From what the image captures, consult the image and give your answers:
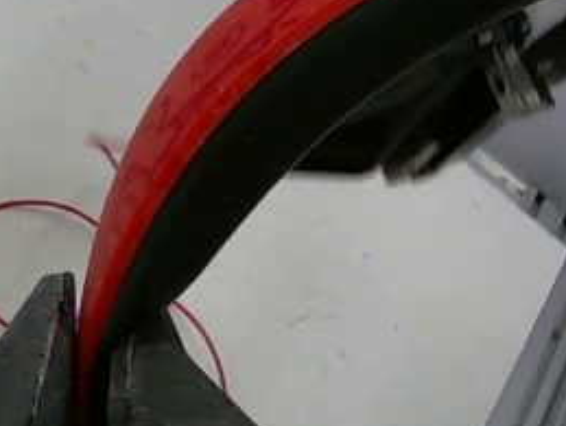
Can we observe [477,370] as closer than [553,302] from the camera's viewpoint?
Yes

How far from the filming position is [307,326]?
574 millimetres

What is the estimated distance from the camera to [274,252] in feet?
1.941

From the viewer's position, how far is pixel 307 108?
10.6 cm

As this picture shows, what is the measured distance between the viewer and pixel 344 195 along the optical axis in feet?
2.127

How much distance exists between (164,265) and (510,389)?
55.9 centimetres

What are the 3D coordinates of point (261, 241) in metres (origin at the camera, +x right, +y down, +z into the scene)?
(-0.016, 0.019, 0.591)

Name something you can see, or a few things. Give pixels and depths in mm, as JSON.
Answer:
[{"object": "red-and-dark headband", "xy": [328, 46], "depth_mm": 103}]

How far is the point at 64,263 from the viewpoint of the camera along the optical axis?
0.513m

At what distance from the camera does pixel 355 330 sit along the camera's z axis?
59.1 cm

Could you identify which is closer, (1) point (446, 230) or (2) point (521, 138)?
(1) point (446, 230)

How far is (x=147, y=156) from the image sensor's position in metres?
0.110

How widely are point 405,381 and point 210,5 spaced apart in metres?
0.324

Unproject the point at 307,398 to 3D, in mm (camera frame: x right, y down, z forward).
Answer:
(13, 116, 547)

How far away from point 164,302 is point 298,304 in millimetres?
469

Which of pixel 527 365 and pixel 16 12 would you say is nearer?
pixel 16 12

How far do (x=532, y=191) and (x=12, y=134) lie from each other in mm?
448

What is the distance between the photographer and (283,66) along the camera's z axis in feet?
0.337
